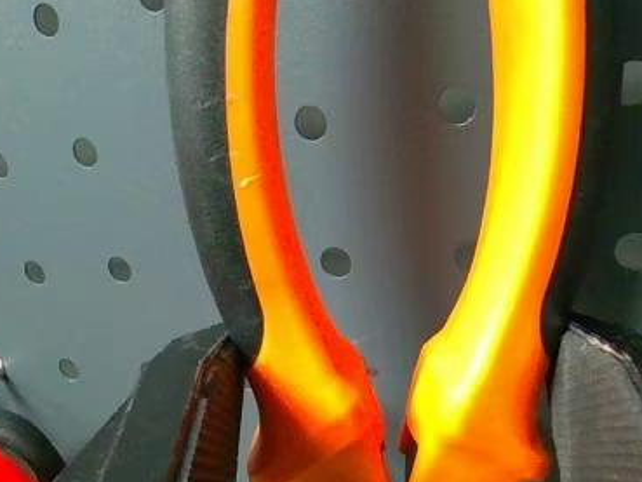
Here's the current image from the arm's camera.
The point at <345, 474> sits 88 mm from the camera.
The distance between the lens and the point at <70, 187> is 143 mm.
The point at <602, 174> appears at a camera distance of 84 mm.
